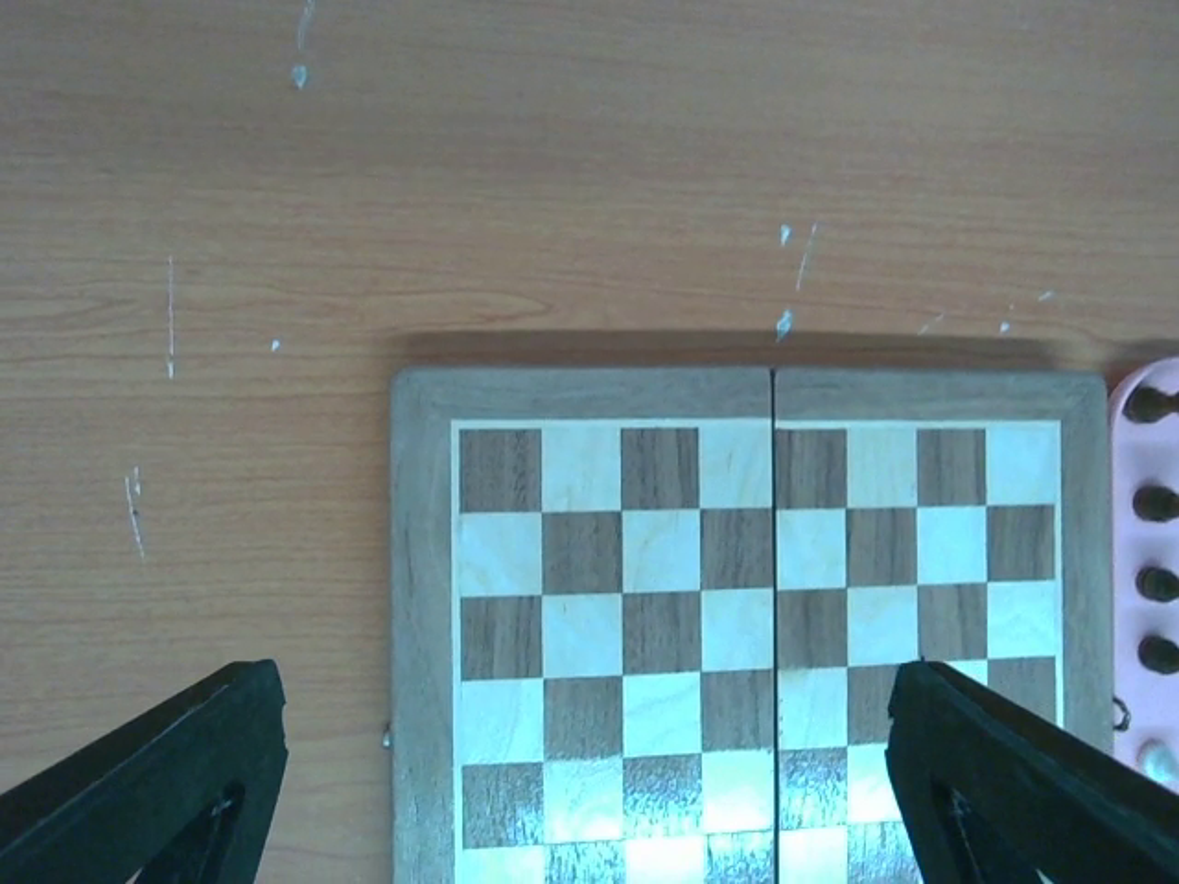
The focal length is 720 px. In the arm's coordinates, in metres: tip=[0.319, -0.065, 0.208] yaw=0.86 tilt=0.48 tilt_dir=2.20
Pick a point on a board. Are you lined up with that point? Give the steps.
Board: at (697, 566)
Where the gripper would land: (533, 555)
Error right in the image ~ 0.061 m
Error up in the image ~ -0.005 m
Image right, in the arm's axes = (cos(yaw), sin(yaw)) = (cos(0.86), sin(0.86)) = (0.652, 0.758)
Image up, in the arm's axes = (-sin(yaw), cos(yaw)) = (-0.758, 0.652)
Move = error right * image right + error up * image up = 0.061 * (0.652, 0.758) + (-0.005) * (-0.758, 0.652) = (0.044, 0.043) m
New position = tip + move = (0.319, -0.065) + (0.044, 0.043) = (0.363, -0.022) m
Distance to move = sqrt(0.044**2 + 0.043**2) = 0.062 m
Lined up (within 0.02 m)? 0.062 >= 0.02, so no
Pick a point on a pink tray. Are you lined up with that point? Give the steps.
Pink tray: at (1144, 450)
Where the gripper would land: (533, 555)
Error right in the image ~ 0.271 m
Error up in the image ~ 0.041 m
Image right, in the arm's axes = (cos(yaw), sin(yaw)) = (cos(0.86), sin(0.86)) = (0.652, 0.758)
Image up, in the arm's axes = (-sin(yaw), cos(yaw)) = (-0.758, 0.652)
Move = error right * image right + error up * image up = 0.271 * (0.652, 0.758) + 0.041 * (-0.758, 0.652) = (0.146, 0.232) m
New position = tip + move = (0.319, -0.065) + (0.146, 0.232) = (0.465, 0.167) m
Distance to move = sqrt(0.146**2 + 0.232**2) = 0.274 m
Lined up (within 0.02 m)? 0.274 >= 0.02, so no
